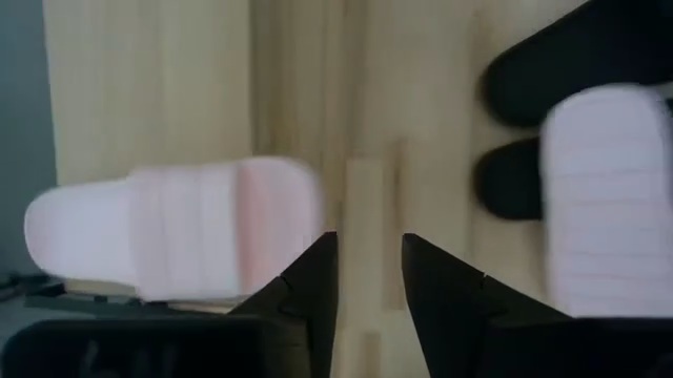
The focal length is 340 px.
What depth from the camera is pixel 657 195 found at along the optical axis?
262 mm

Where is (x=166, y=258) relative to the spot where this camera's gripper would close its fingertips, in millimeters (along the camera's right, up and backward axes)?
(-121, -24, -110)

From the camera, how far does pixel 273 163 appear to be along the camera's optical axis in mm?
237

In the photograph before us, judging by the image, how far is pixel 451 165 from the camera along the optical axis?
0.375 meters

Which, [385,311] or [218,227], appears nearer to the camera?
[218,227]

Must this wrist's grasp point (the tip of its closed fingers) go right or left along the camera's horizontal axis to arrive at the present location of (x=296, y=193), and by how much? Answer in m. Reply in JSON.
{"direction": "left", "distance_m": 0.039}

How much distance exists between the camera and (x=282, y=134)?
41.2 centimetres

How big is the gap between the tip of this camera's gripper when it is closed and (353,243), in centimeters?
29.6

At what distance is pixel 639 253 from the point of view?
282 mm

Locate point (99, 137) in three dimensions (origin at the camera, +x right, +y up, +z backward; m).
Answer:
(-0.206, 0.047, -0.291)

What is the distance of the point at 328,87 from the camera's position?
0.397 m

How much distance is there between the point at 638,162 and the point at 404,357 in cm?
30.2

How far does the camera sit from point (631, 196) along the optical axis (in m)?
0.270

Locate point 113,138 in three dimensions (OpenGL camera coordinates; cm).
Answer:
(-19.3, 4.6, -28.8)

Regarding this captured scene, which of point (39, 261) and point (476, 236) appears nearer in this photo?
point (39, 261)

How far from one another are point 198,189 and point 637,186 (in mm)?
329

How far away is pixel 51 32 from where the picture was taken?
0.965 feet

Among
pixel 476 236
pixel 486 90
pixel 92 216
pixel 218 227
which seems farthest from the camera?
pixel 476 236

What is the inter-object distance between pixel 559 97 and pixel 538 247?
0.155 m

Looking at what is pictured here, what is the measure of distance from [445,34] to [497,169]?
158 mm

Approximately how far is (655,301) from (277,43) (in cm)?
45.6

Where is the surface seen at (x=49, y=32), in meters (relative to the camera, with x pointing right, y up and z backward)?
(-0.252, 0.140, -0.294)

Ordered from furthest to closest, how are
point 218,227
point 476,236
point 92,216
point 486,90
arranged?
point 476,236 → point 486,90 → point 92,216 → point 218,227

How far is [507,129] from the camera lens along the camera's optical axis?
0.360 meters

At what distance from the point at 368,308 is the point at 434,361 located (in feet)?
1.118

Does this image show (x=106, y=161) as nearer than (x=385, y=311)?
Yes

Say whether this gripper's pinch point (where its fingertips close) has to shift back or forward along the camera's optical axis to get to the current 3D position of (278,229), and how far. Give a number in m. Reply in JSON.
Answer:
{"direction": "forward", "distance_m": 0.129}
